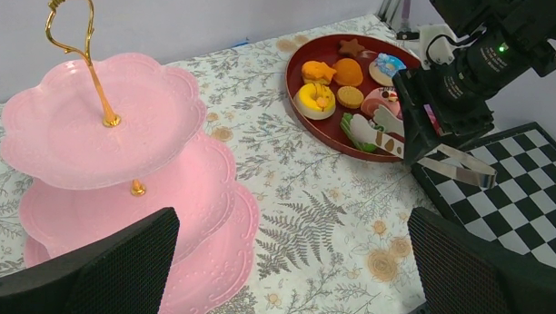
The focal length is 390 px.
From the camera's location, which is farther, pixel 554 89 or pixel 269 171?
pixel 554 89

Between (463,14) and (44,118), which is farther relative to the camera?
(463,14)

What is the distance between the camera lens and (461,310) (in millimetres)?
98

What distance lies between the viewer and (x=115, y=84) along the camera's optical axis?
0.358 meters

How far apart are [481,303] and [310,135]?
1.787ft

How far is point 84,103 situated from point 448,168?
0.428 metres

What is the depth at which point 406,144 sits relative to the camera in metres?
0.495

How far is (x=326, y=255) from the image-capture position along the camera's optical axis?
508 mm

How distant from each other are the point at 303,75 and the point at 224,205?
0.355 m

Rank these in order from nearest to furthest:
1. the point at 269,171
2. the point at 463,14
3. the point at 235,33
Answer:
the point at 463,14
the point at 269,171
the point at 235,33

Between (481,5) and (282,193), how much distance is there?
0.334 m

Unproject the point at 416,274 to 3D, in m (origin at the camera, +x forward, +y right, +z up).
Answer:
(0.509, 0.186, -0.158)

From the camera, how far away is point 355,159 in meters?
0.613

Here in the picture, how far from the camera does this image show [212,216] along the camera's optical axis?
0.395 meters

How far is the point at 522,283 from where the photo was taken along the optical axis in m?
0.072

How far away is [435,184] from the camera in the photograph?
0.578 metres

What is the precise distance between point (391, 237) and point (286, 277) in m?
0.161

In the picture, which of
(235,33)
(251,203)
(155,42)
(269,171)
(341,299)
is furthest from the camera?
(235,33)

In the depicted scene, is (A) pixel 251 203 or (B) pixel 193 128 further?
(A) pixel 251 203

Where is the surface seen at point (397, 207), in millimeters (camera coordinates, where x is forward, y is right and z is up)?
(570, 178, -75)

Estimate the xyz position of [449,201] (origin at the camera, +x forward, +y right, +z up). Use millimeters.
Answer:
(563, 255, -66)

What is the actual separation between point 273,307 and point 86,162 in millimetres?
272

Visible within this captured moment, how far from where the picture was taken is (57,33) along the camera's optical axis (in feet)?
1.807
